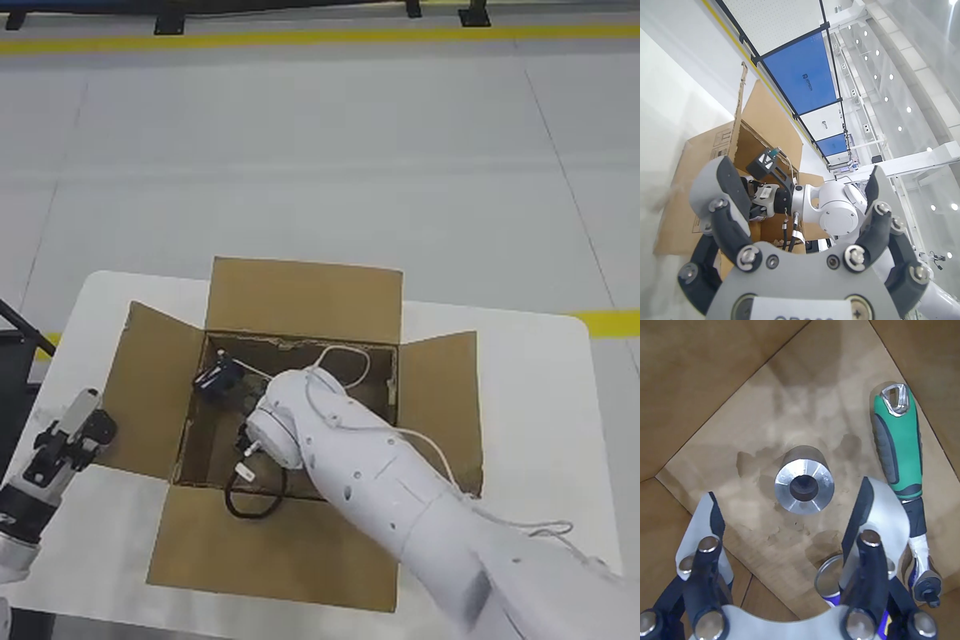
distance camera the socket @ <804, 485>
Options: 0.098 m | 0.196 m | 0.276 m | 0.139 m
0.139 m
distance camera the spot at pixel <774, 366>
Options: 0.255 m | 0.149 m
0.149 m
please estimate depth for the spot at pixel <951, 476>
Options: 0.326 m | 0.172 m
0.172 m
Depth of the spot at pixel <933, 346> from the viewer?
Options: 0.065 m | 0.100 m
0.100 m
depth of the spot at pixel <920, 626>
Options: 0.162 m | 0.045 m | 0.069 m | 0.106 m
0.069 m
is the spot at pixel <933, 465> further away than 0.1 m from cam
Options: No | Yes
Yes
